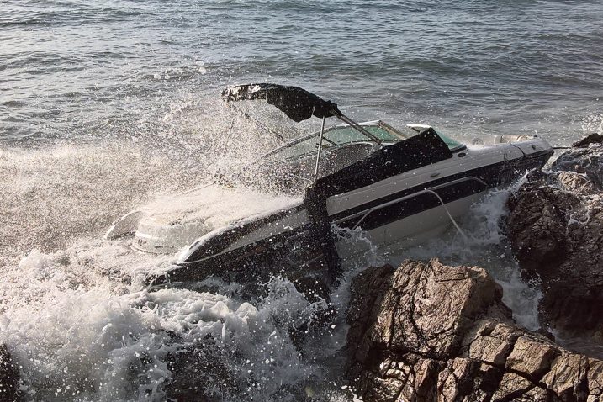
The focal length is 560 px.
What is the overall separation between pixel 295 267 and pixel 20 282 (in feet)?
9.88

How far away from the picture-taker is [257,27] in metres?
20.5

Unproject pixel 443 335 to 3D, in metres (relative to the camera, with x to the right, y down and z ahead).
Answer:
(1.18, 1.11, 4.66)

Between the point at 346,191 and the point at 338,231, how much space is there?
0.47m

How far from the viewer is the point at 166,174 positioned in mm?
9867

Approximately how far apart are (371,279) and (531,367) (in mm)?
2045

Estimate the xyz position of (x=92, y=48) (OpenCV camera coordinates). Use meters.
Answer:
(-6.54, -4.79, 17.58)

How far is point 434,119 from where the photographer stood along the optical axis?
12922 mm

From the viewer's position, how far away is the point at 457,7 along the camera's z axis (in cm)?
2270

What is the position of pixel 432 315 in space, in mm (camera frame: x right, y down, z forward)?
(1136, 994, 4855)

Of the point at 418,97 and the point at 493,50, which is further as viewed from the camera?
the point at 493,50

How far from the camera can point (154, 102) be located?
45.0 ft

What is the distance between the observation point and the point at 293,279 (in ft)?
19.8

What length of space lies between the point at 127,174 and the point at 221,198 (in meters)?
3.83

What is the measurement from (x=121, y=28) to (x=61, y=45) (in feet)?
10.5

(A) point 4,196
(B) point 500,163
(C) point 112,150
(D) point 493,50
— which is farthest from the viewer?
(D) point 493,50

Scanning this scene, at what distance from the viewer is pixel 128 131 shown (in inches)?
475

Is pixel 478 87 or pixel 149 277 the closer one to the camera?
pixel 149 277

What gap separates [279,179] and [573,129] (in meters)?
7.95

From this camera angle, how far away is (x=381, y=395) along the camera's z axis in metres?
4.78

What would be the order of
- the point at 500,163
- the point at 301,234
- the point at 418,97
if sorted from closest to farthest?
the point at 301,234
the point at 500,163
the point at 418,97

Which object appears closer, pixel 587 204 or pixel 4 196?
pixel 587 204

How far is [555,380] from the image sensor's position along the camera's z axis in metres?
3.94
